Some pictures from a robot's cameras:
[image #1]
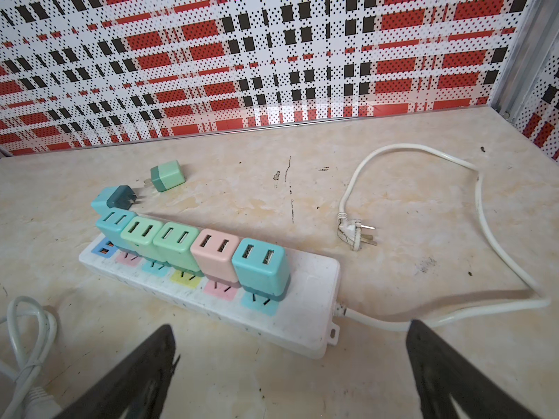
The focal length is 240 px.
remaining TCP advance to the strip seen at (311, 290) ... 0.091 m
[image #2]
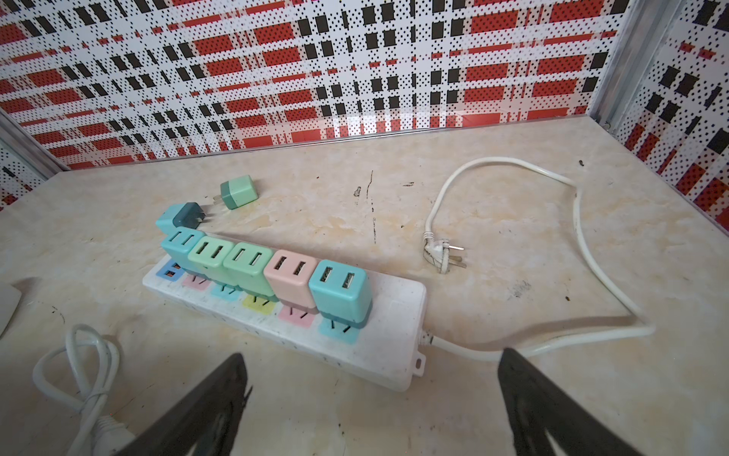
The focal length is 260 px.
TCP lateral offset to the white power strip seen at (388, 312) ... right by 0.018 m
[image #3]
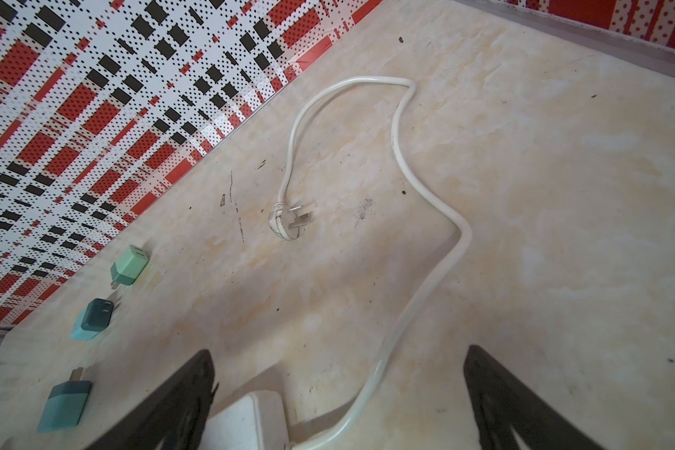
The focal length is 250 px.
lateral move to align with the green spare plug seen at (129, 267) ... left by 0.307 m
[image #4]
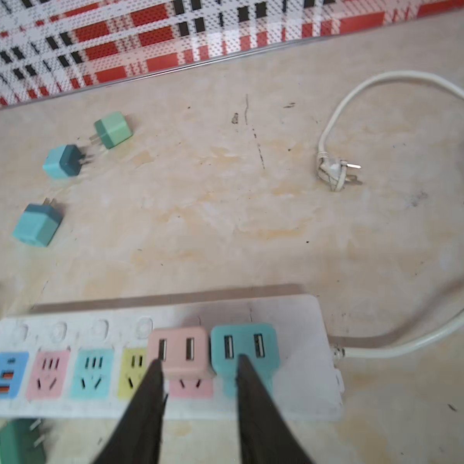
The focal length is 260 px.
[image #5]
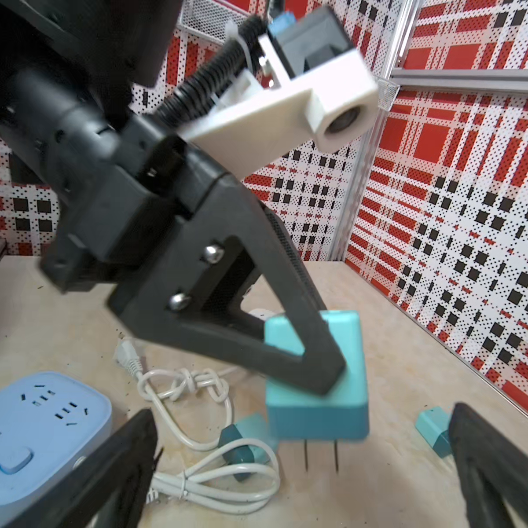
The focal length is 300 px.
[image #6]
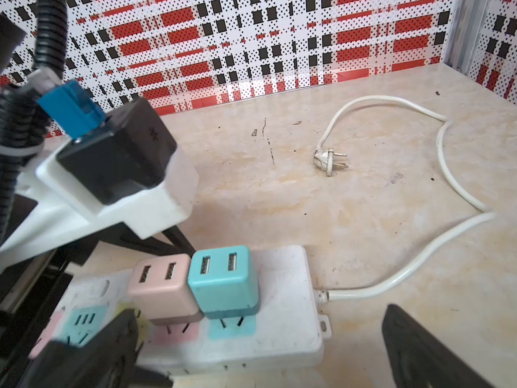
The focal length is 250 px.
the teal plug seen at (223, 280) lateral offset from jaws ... left by 0.019 m
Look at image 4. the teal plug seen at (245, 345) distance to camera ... 0.156 m
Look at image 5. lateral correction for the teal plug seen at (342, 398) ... right by 0.017 m
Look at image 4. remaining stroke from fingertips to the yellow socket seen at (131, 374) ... 0.073 m
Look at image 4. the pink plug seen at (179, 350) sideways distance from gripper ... left by 0.009 m
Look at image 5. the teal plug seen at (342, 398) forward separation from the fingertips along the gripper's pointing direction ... 0.015 m
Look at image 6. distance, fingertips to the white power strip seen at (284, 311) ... 0.091 m
